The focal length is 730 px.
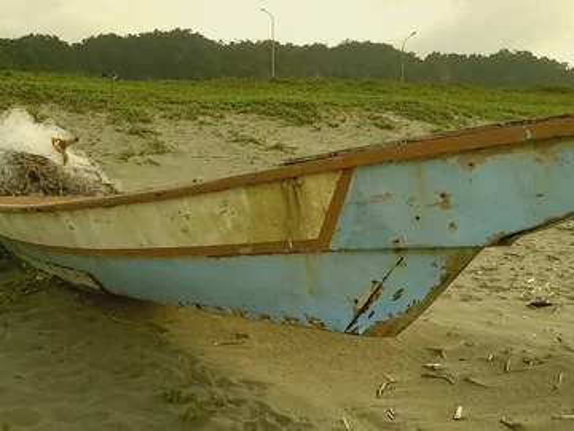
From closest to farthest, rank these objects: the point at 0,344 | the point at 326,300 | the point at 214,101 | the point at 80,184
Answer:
1. the point at 326,300
2. the point at 0,344
3. the point at 80,184
4. the point at 214,101

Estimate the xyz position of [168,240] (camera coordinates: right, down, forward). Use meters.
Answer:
(-0.62, 0.13, 3.82)

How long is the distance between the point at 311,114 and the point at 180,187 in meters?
12.9

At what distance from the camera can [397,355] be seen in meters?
4.43

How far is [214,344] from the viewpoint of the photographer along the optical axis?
4579mm

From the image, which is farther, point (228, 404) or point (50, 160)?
point (50, 160)

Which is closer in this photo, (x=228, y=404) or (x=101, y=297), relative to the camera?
(x=228, y=404)

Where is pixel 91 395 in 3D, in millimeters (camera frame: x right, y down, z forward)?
(-1038, 953, 3859)

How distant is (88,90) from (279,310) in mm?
14433

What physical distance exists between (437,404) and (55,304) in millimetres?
2737

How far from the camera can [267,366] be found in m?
4.31

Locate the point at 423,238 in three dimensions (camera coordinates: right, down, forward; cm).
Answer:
(60, 10, 324)

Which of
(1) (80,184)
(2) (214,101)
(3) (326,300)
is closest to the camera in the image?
(3) (326,300)

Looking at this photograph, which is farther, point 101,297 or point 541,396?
point 101,297

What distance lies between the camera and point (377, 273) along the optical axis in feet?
11.2

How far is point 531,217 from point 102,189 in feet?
15.9

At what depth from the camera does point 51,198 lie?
569 cm

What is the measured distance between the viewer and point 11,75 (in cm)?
2172

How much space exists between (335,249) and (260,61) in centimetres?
5983

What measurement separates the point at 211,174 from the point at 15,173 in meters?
5.60

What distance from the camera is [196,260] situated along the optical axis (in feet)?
12.4

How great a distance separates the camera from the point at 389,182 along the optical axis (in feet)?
10.5

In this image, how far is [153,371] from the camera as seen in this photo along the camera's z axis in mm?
4140
